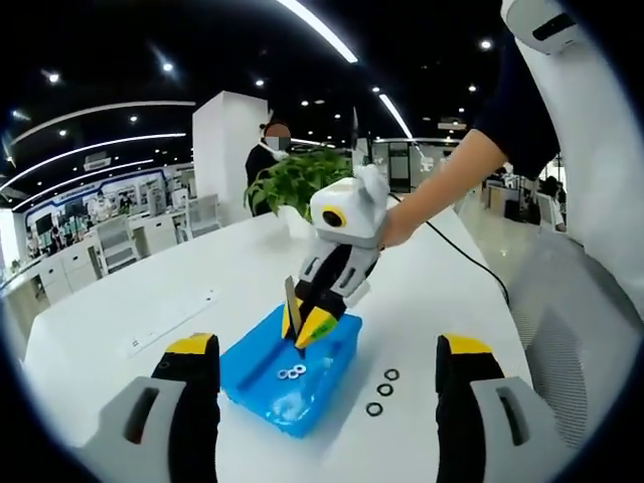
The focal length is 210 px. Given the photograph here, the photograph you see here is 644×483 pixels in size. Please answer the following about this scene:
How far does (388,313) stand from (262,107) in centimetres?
397.2

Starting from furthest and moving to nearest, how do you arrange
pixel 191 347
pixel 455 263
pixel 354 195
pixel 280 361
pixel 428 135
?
1. pixel 428 135
2. pixel 455 263
3. pixel 280 361
4. pixel 354 195
5. pixel 191 347

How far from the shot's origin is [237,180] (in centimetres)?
295.7

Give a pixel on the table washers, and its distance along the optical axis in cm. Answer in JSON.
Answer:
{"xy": [382, 389], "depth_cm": 19.4}

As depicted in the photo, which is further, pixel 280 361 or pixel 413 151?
pixel 413 151

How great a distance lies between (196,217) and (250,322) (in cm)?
242.2

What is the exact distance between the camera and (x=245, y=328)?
1.031ft

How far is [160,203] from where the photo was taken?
2.410 metres

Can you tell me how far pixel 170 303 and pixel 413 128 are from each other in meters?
6.059

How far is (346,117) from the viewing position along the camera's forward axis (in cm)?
453.5

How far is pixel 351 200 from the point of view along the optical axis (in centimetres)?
19.8

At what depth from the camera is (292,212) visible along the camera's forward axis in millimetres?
746

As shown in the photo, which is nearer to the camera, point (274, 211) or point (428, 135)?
point (274, 211)

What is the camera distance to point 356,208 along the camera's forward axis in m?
0.200

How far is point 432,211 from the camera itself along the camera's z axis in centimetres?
26.0

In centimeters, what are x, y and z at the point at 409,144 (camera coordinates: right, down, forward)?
(221.9, -261.3, 495.4)

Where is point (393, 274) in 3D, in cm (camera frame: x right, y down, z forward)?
(15.5, 7.3, 46.4)

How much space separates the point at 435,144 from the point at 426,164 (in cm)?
66.4

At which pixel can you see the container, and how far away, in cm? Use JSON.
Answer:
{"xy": [264, 387], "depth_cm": 20.2}
